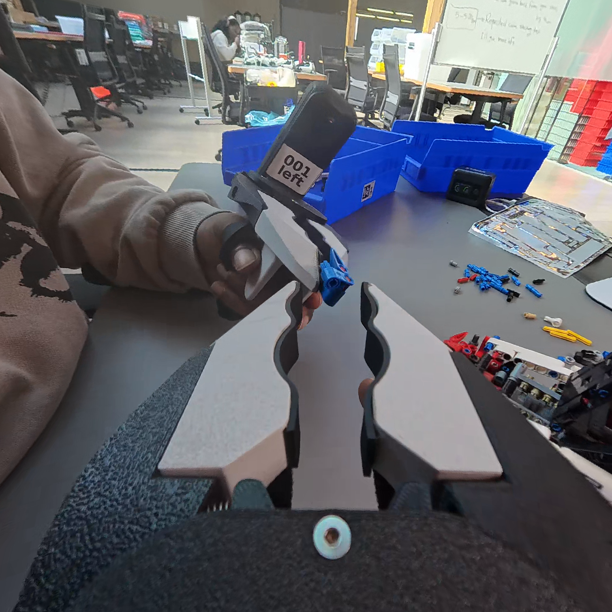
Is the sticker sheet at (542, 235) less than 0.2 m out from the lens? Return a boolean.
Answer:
false
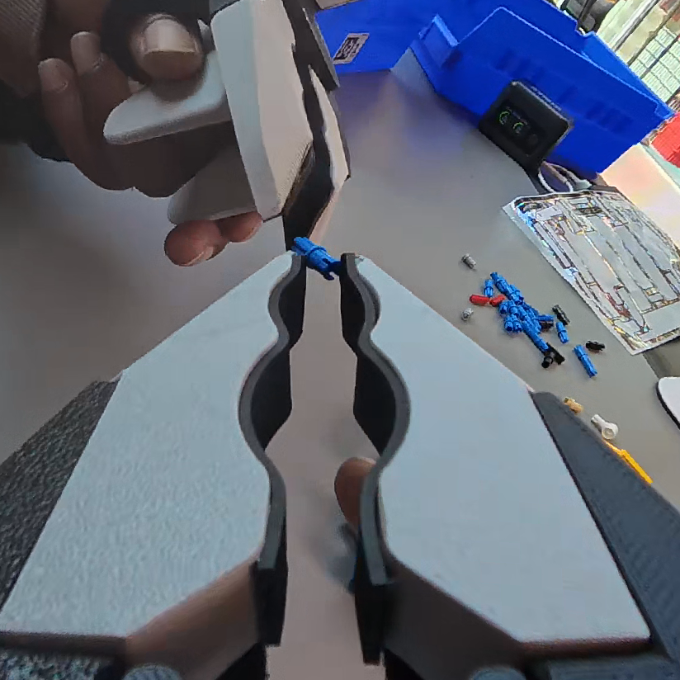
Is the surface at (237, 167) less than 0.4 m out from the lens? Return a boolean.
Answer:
true
